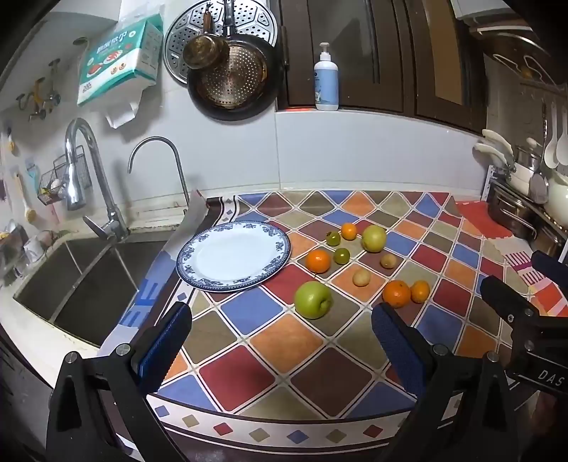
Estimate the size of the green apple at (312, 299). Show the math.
Real span ~ 4.9 cm
Edges: (302, 316), (323, 284)
Span in the image = sqrt((323 - 302)**2 + (316 - 284)**2) = 38 px
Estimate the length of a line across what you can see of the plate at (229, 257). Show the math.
Real span ~ 21.6 cm
Edges: (176, 268), (290, 245)
Span in the image = sqrt((290 - 176)**2 + (268 - 245)**2) = 116 px
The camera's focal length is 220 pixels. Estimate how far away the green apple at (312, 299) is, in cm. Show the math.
Distance = focal length * real span / span in the image = 220 * 4.9 / 38 = 28.4 cm
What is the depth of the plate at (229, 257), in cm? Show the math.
Distance = focal length * real span / span in the image = 220 * 21.6 / 116 = 41.0 cm
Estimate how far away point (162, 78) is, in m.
0.384
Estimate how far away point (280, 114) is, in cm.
45.9
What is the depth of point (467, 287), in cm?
27.9
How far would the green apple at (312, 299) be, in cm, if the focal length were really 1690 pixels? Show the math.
Distance = focal length * real span / span in the image = 1690 * 4.9 / 38 = 217.9 cm
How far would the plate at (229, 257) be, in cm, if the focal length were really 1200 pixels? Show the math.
Distance = focal length * real span / span in the image = 1200 * 21.6 / 116 = 223.4 cm
